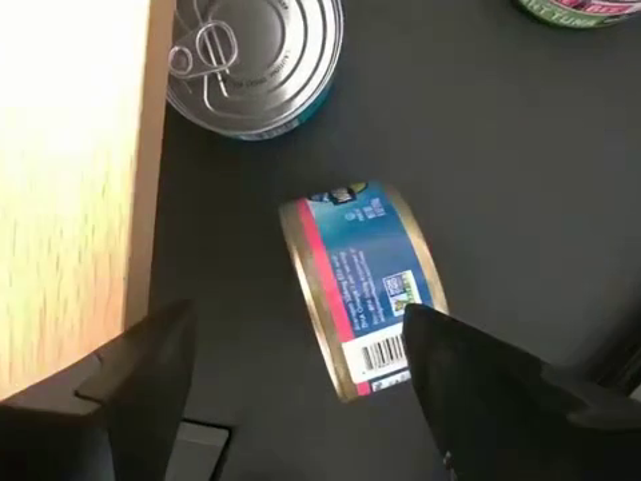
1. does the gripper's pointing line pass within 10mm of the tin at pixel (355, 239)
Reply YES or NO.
NO
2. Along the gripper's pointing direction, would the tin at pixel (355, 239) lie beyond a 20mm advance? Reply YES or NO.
YES
